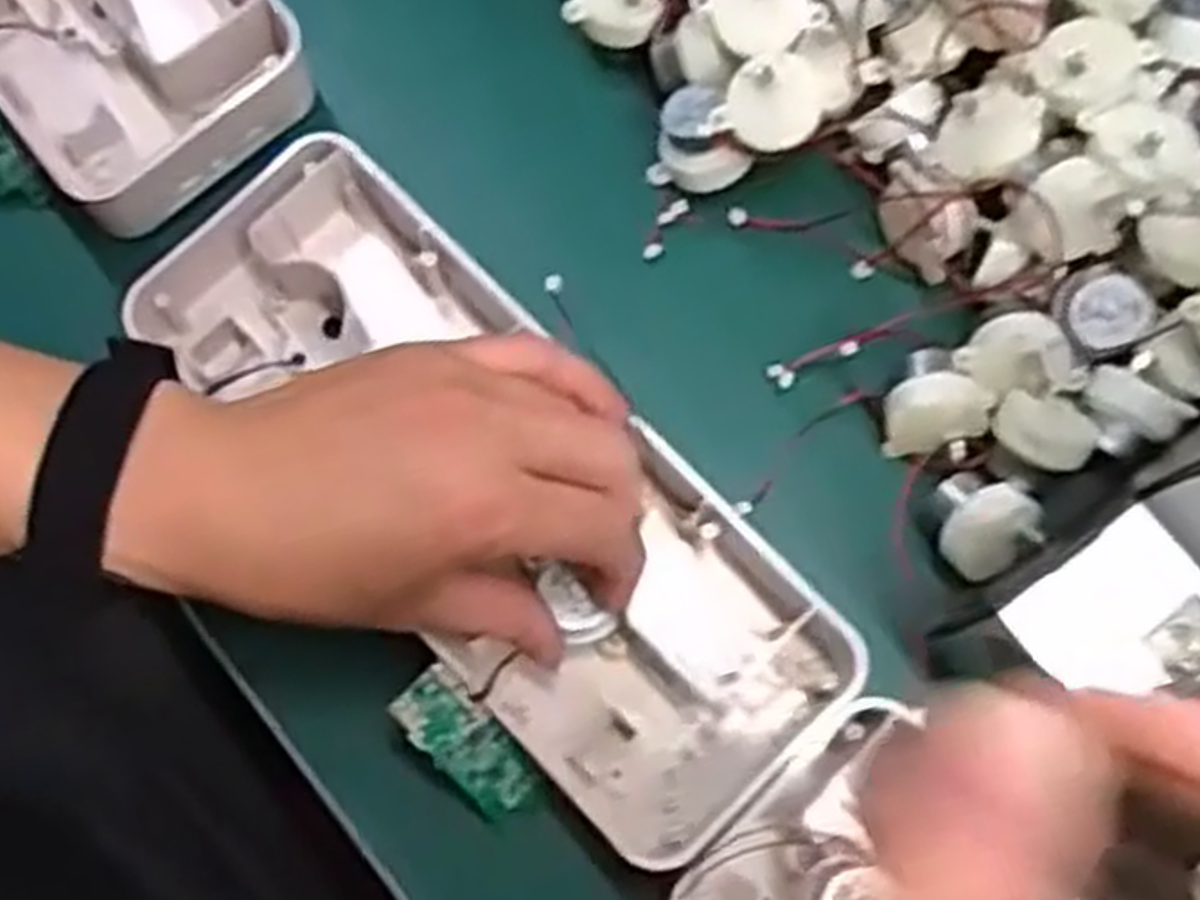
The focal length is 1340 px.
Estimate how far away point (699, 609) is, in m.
0.43
